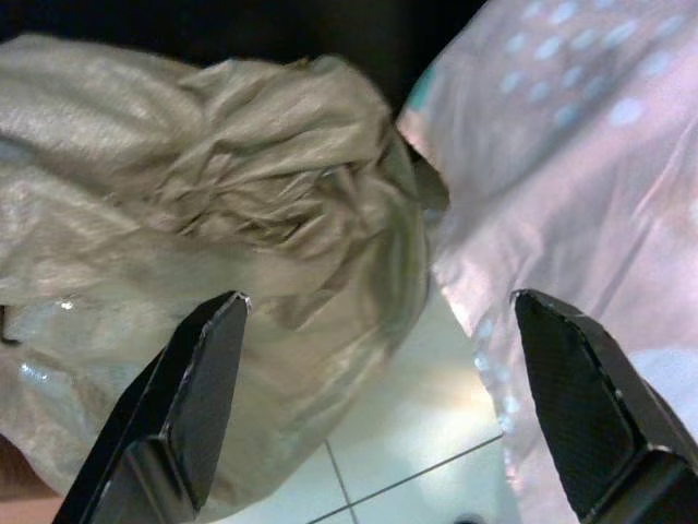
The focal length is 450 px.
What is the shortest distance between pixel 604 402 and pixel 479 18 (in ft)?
1.360

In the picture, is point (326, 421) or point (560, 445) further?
point (326, 421)

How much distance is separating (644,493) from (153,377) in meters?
0.081

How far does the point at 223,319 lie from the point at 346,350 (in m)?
0.367

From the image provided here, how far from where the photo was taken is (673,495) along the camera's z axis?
0.067 metres

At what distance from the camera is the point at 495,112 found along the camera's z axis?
0.351 meters

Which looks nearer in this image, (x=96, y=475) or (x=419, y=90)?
(x=96, y=475)

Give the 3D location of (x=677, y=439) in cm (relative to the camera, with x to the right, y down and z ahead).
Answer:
(4.8, 2.7, 6.7)

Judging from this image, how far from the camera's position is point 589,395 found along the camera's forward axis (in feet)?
0.266

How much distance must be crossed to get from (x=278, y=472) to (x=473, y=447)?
35.3cm

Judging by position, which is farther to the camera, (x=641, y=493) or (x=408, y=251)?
(x=408, y=251)

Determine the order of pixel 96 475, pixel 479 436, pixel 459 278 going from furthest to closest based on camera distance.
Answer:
pixel 479 436, pixel 459 278, pixel 96 475

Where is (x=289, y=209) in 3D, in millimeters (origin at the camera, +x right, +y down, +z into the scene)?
(-47, -39, 348)

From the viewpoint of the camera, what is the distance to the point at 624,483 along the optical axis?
0.072 metres

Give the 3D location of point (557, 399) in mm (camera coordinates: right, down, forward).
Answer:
(42, 29, 93)

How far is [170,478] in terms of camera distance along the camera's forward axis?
0.072 m

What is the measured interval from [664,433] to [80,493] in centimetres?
8.5

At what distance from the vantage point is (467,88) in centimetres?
39.1

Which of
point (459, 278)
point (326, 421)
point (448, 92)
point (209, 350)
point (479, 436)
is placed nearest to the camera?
point (209, 350)

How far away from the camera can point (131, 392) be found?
0.246 feet

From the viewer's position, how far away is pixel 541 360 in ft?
0.331

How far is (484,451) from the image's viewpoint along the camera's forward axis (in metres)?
0.700

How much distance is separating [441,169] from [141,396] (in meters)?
0.378
